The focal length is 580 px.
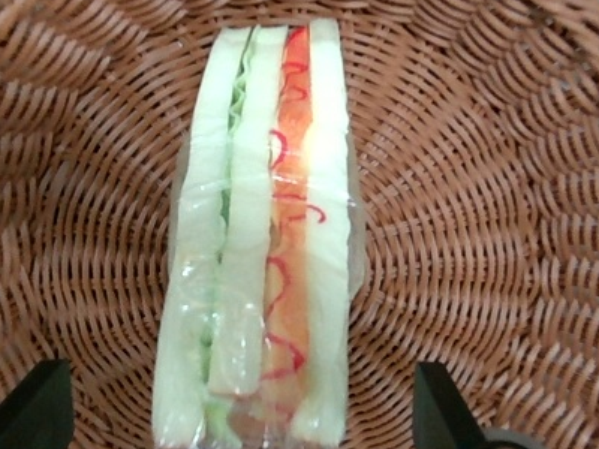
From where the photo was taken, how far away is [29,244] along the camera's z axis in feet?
0.800

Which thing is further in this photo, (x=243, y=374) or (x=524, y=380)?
(x=524, y=380)

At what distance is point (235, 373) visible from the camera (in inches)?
5.49

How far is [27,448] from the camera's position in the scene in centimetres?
12.6

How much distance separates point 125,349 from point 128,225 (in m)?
0.056

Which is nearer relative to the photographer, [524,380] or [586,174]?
[586,174]

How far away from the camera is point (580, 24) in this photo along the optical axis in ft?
0.627

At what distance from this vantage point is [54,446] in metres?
0.142

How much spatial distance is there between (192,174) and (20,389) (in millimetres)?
73

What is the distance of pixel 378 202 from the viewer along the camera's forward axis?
248 millimetres

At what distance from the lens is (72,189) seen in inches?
9.47

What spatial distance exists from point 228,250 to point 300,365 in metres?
0.036

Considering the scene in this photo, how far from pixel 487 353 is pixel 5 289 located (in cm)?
20.9

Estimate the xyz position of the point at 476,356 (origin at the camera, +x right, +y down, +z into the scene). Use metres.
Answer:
(0.079, 0.059, 0.265)

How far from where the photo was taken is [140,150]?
0.783 feet

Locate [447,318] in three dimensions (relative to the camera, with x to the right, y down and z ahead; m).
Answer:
(0.065, 0.041, 0.261)

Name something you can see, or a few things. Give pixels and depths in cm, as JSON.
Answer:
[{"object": "basket", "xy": [0, 162], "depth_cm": 21.9}, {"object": "sandwich", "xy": [265, 252], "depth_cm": 15.6}]

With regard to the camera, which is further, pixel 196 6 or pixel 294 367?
pixel 196 6
